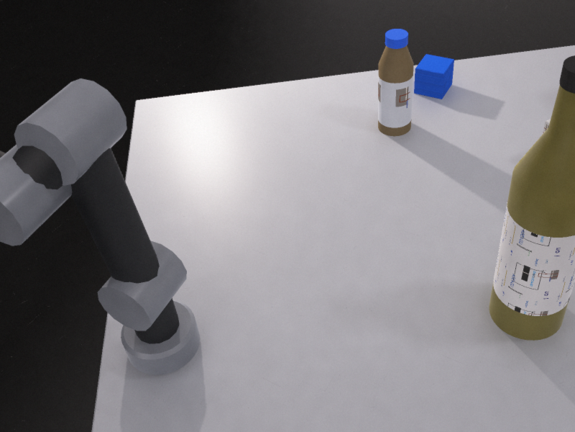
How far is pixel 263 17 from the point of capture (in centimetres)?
287.4

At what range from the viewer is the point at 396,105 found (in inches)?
37.08

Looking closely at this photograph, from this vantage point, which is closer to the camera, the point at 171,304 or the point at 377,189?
the point at 171,304

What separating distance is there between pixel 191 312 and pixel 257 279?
102 mm

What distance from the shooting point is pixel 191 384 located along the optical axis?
70.0cm

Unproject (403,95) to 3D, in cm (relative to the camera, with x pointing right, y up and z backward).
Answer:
(15.9, 16.5, -93.2)

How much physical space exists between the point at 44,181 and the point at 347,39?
7.485ft

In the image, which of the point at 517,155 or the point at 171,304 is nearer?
the point at 171,304

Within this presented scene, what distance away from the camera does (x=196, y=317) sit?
765 mm

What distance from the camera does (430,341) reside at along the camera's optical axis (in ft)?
2.341

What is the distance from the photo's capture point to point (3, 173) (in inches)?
20.77

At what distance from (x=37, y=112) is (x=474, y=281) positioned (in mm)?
495

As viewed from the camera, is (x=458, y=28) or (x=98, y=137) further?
(x=458, y=28)

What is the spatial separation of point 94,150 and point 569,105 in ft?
1.243

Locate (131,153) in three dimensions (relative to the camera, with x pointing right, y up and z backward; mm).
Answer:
(-230, 93, -1004)

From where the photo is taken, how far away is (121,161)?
222.1 cm

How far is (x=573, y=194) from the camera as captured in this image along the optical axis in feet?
1.881
